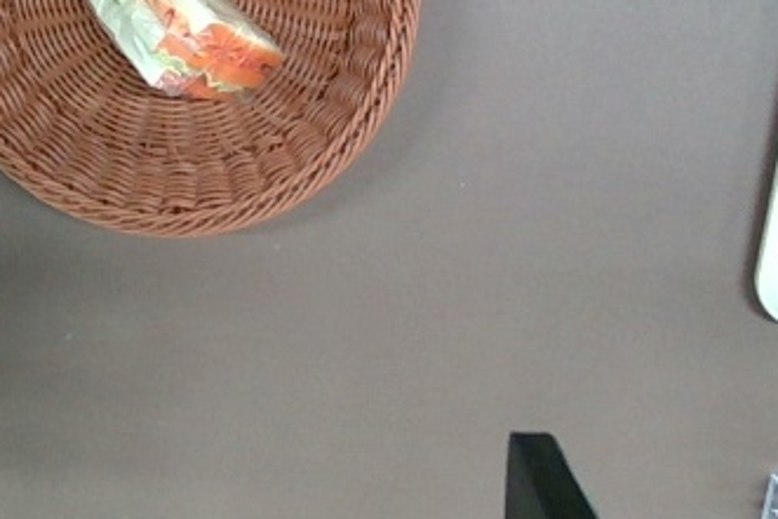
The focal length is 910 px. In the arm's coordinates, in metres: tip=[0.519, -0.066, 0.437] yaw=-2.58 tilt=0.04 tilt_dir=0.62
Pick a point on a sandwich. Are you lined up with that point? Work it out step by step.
Sandwich: pixel (161, 10)
Going straight down, the gripper lands at: (317, 133)
Error right in the picture ≈ -0.076 m
Error up in the picture ≈ 0.075 m
Picture right, in the arm's axes = (cos(yaw), sin(yaw)) = (cos(-2.58), sin(-2.58)) = (-0.846, -0.533)
Picture up, in the arm's axes = (-sin(yaw), cos(yaw)) = (0.533, -0.846)
Move = error right × picture right + error up × picture up = -0.076 × (-0.846, -0.533) + 0.075 × (0.533, -0.846) = (0.104, -0.023) m
New position = tip + move = (0.519, -0.066) + (0.104, -0.023) = (0.623, -0.089) m
Length of the move = √(0.104² + (-0.023)²) = 0.107 m
Lined up (within 0.02 m)? 0.107 ≥ 0.02, so no
